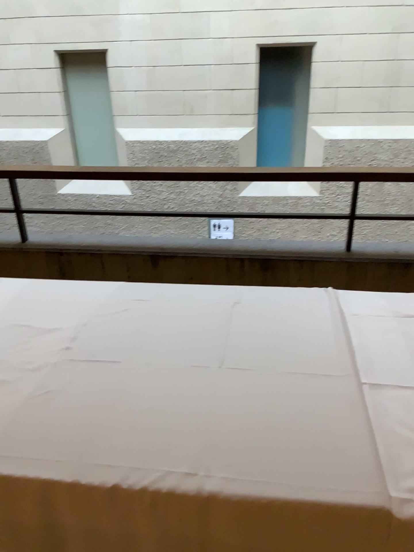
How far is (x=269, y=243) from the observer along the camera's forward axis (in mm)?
2508

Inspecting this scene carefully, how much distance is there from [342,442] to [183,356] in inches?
18.8

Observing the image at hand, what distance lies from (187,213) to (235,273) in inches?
17.0

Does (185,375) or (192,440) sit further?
(185,375)

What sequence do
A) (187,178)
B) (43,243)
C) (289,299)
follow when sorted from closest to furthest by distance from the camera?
(289,299)
(187,178)
(43,243)

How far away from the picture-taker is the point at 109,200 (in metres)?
2.56

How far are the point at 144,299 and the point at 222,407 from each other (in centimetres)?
59

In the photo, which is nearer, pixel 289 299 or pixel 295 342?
pixel 295 342

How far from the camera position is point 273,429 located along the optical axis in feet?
3.33

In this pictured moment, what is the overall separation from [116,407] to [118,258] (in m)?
1.57

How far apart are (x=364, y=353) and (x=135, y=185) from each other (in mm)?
1658

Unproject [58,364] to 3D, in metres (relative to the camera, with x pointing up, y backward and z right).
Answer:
(-0.26, -1.24, -0.40)

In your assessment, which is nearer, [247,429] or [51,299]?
[247,429]

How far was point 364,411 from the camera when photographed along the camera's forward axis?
3.48 feet

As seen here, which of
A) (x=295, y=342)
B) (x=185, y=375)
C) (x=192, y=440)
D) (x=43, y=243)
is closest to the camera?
(x=192, y=440)

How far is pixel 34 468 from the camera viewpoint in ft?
3.11

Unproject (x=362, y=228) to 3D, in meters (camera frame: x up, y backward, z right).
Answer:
(0.22, -2.46, 0.84)

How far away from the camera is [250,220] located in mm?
2496

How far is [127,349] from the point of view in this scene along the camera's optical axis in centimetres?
130

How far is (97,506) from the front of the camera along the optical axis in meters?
0.94

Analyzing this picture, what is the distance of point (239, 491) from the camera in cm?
88

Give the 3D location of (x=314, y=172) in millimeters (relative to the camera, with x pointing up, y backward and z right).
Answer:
(503, -2367, 561)

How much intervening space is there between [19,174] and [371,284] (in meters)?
1.99
